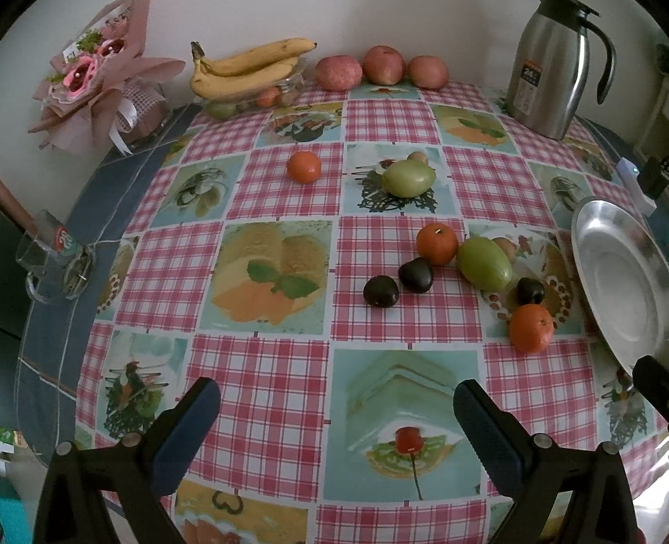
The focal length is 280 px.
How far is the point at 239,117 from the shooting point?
40.0 centimetres

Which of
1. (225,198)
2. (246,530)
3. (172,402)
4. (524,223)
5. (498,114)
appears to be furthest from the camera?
(498,114)

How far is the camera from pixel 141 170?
1.241 feet

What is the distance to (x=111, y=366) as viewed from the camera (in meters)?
0.21

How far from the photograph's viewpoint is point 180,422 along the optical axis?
0.223ft

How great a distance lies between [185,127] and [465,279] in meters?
0.52

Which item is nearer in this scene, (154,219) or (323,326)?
(323,326)

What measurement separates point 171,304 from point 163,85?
0.53m

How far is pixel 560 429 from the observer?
0.14m

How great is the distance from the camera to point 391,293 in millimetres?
207

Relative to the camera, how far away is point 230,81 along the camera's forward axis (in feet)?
1.16

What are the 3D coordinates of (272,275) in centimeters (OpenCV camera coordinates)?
(-5.5, 0.3, 24.4)

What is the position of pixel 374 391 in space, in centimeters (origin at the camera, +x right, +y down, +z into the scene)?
(2.9, 8.5, 18.7)

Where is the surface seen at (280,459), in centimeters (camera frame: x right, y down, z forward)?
(-3.8, 13.2, 16.4)

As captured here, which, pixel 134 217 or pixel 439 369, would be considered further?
pixel 134 217

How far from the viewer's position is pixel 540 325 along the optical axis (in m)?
0.17

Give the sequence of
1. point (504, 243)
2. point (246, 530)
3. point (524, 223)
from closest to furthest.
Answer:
1. point (246, 530)
2. point (504, 243)
3. point (524, 223)

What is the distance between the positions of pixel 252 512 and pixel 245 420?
74 millimetres

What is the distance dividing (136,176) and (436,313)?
19.29 inches

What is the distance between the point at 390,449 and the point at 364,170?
273 mm

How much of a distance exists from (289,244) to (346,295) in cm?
7.5

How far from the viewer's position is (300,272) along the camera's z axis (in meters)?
0.24
